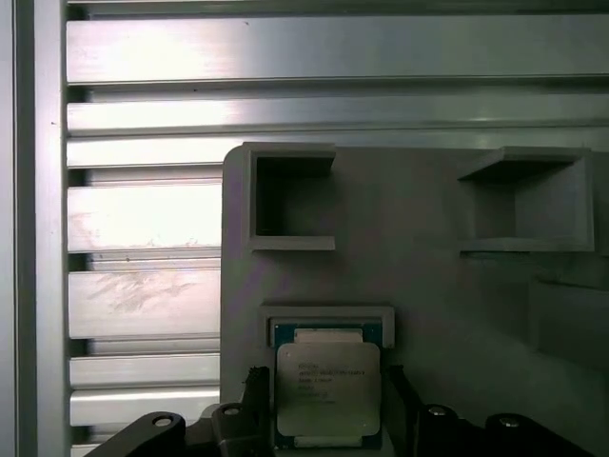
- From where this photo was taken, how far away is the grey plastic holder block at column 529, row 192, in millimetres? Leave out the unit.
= 161
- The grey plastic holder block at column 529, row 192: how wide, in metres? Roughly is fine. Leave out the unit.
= 0.05
